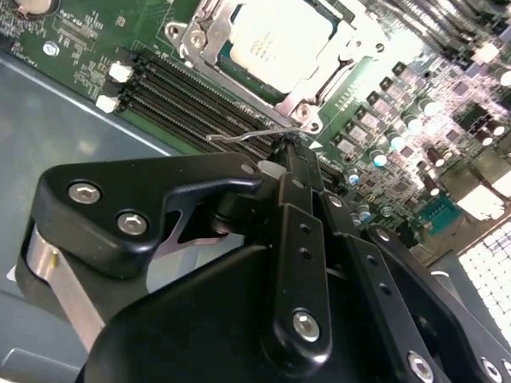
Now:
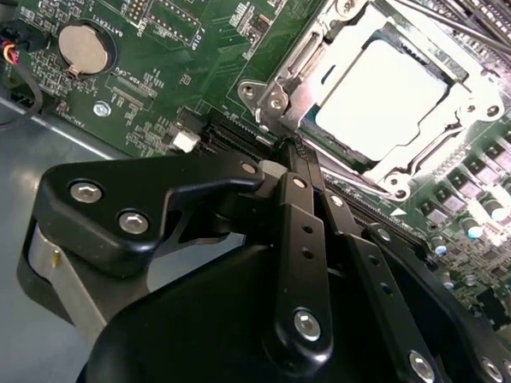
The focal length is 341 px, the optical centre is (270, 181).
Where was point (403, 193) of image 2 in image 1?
[316, 126]
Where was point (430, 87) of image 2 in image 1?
[321, 25]
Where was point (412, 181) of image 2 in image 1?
[321, 113]
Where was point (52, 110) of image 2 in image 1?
[7, 49]
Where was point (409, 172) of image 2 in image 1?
[317, 104]
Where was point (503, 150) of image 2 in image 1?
[391, 82]
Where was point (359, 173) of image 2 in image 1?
[273, 105]
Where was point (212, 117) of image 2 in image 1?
[143, 53]
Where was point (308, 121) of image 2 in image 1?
[224, 56]
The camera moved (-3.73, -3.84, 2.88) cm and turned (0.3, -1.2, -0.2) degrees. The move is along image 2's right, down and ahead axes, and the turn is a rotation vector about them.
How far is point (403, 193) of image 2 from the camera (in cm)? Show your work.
Match in image 1: (316, 126)
Lens distortion: small
Without the rotation = (316, 126) rotated by (-0.3, 1.2, 0.2) degrees = (323, 128)
Shift in x = 323 − 403 = -80 px
Pixels from centre = 323 − 270 = 53 px
Depth = (focal length × move right − pixels from centre × move ahead) / shift = (341 × (-3.73) − 53 × 2.88) / (-80) = (-1271.93 − 152.64) / (-80) = -1424.57 / (-80) = 17.8 cm
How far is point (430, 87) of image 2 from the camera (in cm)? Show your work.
Match in image 1: (321, 25)
Lens distortion: small
Without the rotation = (321, 25) rotated by (-0.3, 1.2, 0.2) degrees = (329, 27)
Shift in x = 329 − 430 = -101 px
Pixels from centre = 329 − 270 = 59 px
Depth = (focal length × move right − pixels from centre × move ahead) / shift = (341 × (-3.73) − 59 × 2.88) / (-101) = (-1271.93 − 169.92) / (-101) = -1441.85 / (-101) = 14.3 cm
